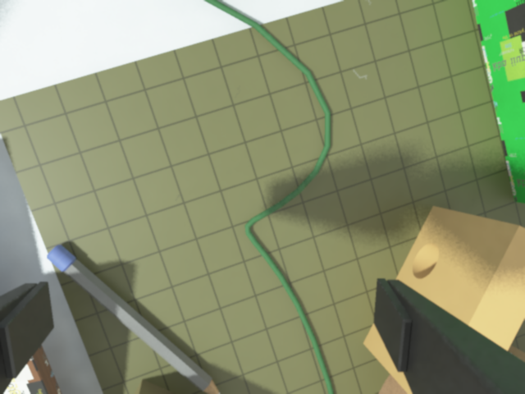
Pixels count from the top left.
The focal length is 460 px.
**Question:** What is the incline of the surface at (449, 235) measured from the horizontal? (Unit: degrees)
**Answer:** 90

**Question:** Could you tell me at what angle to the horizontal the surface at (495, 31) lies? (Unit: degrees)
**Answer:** 90

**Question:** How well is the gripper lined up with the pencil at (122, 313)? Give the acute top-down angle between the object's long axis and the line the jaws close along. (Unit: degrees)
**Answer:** 45

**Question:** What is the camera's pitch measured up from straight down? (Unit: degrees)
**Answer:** 10

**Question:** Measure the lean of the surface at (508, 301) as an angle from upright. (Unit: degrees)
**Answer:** 90

